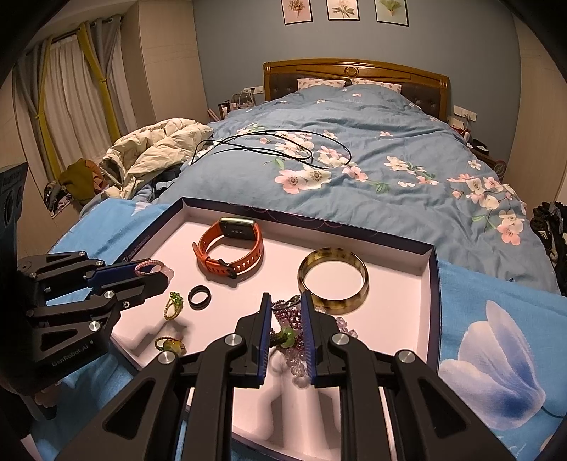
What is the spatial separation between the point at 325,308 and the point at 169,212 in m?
0.218

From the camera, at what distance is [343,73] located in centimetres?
145.9

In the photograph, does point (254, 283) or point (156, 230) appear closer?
point (254, 283)

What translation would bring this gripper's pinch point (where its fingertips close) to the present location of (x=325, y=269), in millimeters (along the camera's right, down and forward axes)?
(36, -15, 67)

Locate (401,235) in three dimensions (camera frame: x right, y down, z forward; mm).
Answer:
(203, -17, 340)

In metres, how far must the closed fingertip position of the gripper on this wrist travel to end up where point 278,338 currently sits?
0.037

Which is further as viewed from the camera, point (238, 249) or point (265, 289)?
point (238, 249)

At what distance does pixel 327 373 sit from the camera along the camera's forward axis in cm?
6.8

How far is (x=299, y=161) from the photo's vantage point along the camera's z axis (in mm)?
535

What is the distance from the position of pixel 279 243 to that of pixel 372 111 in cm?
124.3

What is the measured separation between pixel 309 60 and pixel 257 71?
64.1 centimetres

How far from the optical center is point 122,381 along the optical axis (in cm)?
12.3

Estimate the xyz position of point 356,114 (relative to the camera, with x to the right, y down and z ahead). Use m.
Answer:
(0.375, -0.682, 0.943)

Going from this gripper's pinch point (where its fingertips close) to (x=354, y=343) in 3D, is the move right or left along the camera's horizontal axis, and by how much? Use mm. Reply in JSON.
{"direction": "right", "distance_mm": 26}

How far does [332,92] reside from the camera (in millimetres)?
1383

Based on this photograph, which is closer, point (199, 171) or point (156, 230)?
point (156, 230)

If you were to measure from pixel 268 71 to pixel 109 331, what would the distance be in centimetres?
248.7

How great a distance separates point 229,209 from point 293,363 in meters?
0.175

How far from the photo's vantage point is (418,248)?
173mm

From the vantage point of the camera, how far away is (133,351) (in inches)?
5.73

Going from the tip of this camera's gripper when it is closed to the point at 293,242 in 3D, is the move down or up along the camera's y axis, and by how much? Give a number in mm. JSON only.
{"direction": "up", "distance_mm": 40}

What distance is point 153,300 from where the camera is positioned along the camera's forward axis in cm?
18.6

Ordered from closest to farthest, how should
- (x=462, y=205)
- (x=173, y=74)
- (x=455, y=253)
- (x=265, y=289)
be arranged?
(x=265, y=289) < (x=455, y=253) < (x=462, y=205) < (x=173, y=74)

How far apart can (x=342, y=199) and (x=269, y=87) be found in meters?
2.108

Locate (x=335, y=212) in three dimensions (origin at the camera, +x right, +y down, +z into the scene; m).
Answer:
(0.099, -0.065, 0.411)

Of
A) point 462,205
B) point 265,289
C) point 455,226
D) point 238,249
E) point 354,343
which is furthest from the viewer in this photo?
point 462,205

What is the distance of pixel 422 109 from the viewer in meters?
1.338
